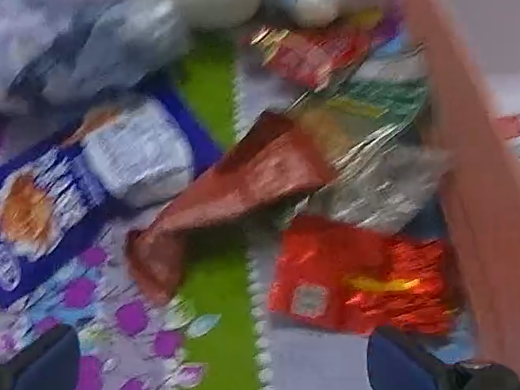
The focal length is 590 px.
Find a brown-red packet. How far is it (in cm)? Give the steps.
Position in the image: (239, 197)
Edges: (129, 268), (314, 134)
Size in the image = √((314 − 129)² + (268 − 134)²) = 228 px
Real size ≈ 13.4 cm
Distance from the camera = focal length × real size / size in the image = 590 × 13.4 / 228 = 34.7 cm
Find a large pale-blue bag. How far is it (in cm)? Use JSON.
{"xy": [9, 15], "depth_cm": 43.1}
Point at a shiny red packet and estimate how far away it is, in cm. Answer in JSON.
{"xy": [362, 276], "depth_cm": 30.4}
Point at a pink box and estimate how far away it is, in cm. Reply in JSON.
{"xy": [476, 149], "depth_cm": 25.1}
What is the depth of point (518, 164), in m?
0.206
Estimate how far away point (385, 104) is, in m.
0.356
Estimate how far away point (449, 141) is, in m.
0.298
